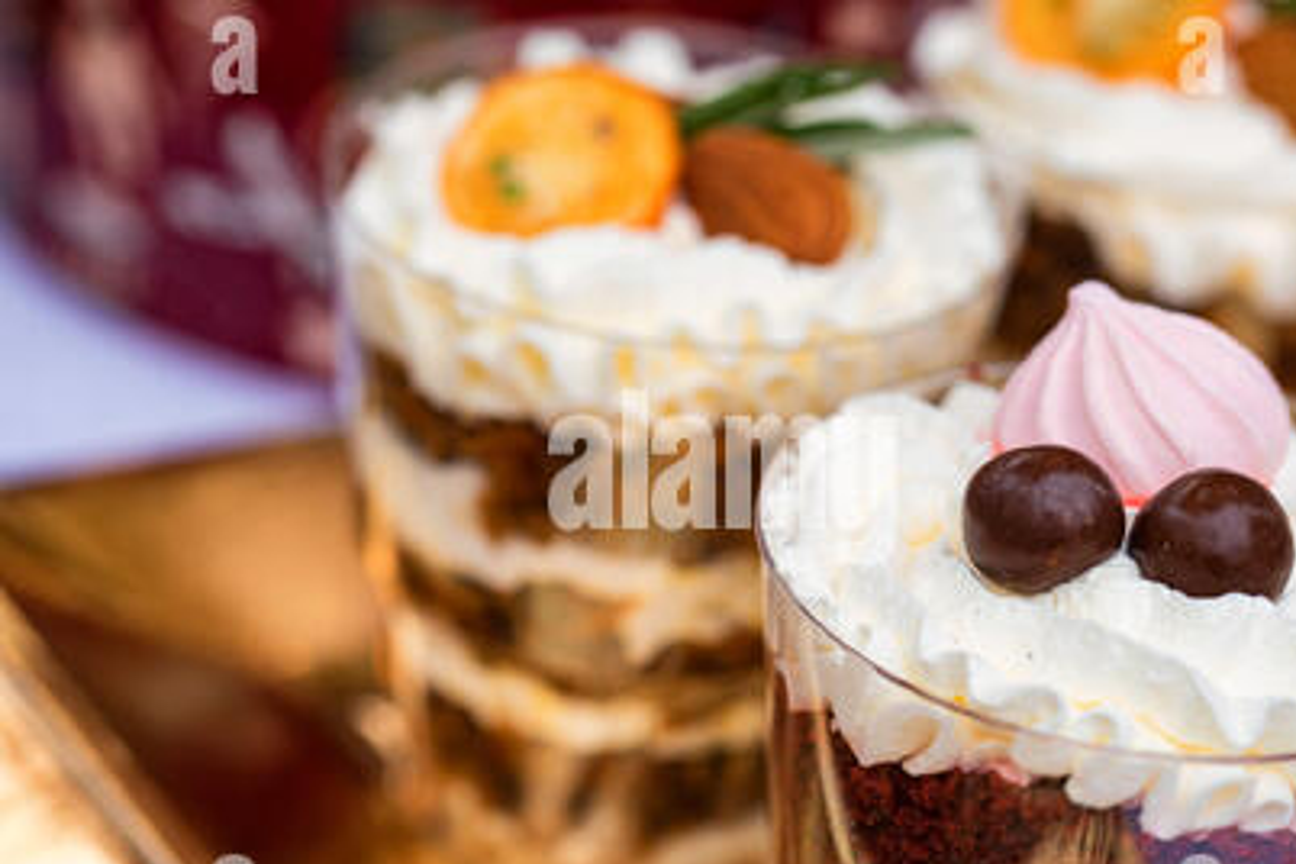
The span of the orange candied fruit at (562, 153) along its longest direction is 24 millimeters.
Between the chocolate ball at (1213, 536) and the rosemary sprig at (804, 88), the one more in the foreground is the chocolate ball.
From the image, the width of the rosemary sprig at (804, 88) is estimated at 9 millimeters.
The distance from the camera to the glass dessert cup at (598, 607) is 308 millimeters.
